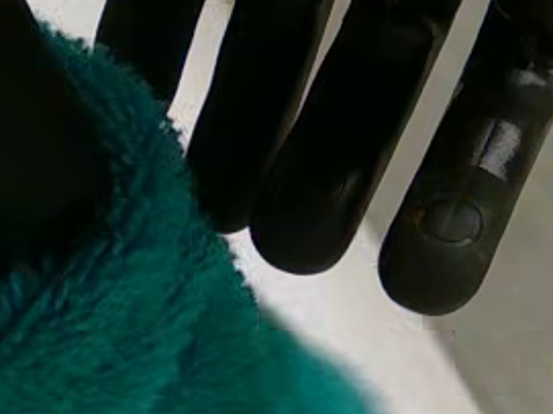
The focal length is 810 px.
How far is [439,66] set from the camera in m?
0.739

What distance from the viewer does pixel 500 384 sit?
67.5 centimetres

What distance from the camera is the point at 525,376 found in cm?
66.7

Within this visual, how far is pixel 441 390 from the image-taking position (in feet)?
2.059

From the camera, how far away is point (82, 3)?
20.52 inches

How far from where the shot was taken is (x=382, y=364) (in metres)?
0.554

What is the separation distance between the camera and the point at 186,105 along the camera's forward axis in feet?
1.848
